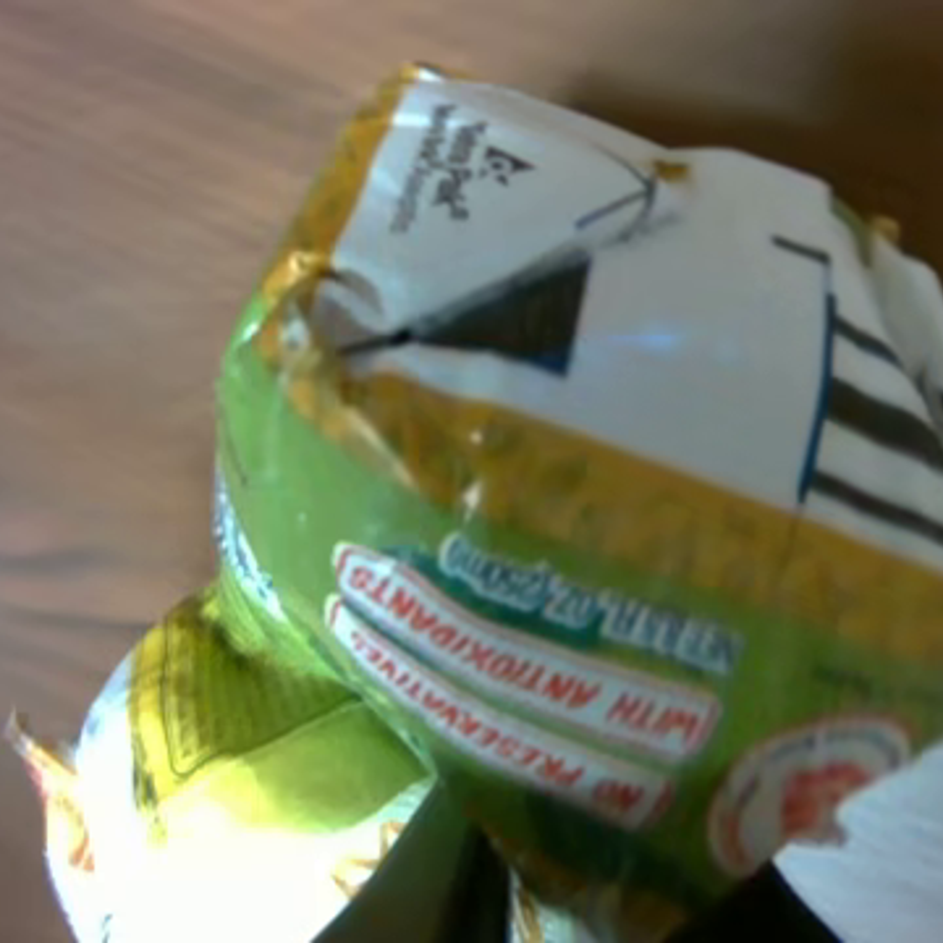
L/R offset to the green packet near 614,522: 0.3 centimetres to the right.
estimated depth of the green packet near 614,522: 6.0 centimetres.
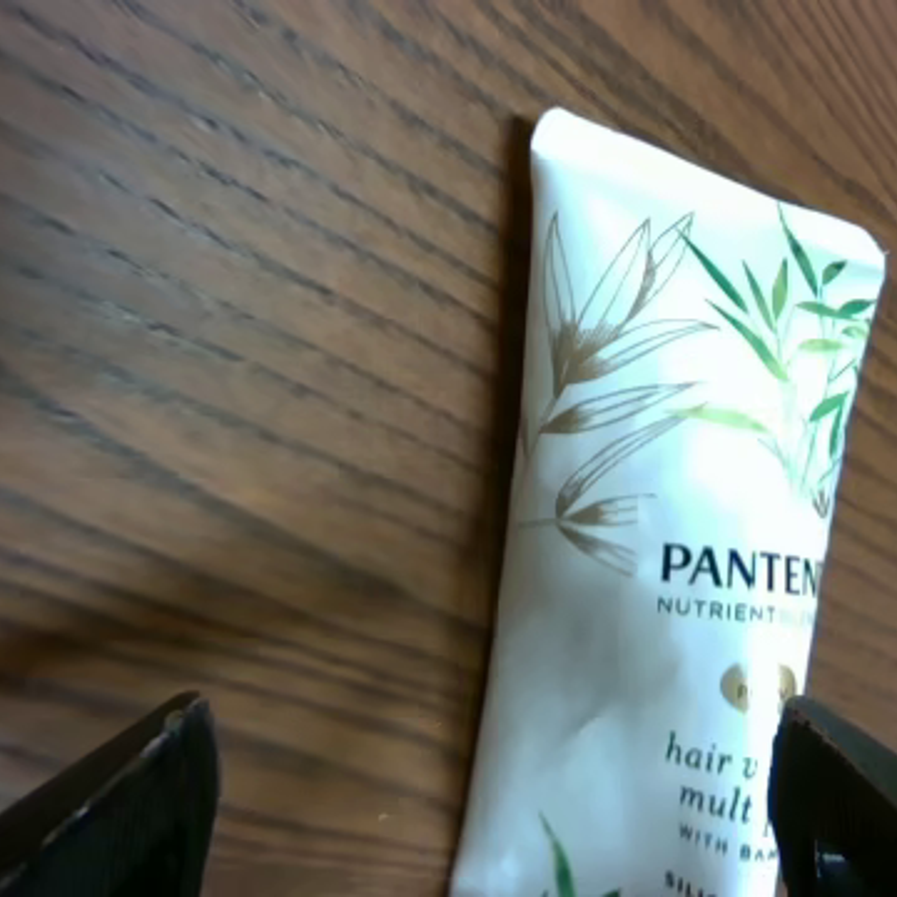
L/R offset to the white Pantene tube near 706,287: 3.5 centimetres to the right.
estimated depth of the white Pantene tube near 706,287: 13.1 centimetres.
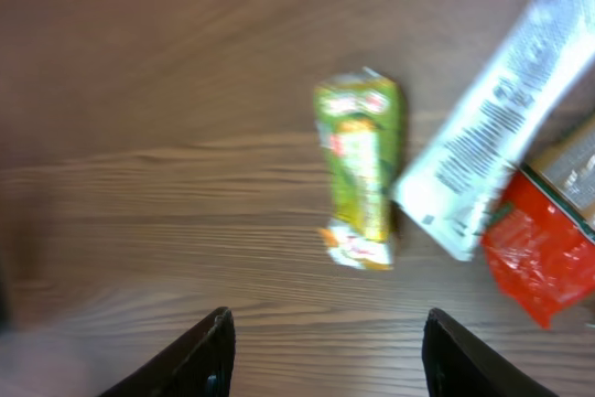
L/R offset to the green packet near 356,98: 1.8 centimetres to the right.
estimated depth of the green packet near 356,98: 23.8 centimetres.
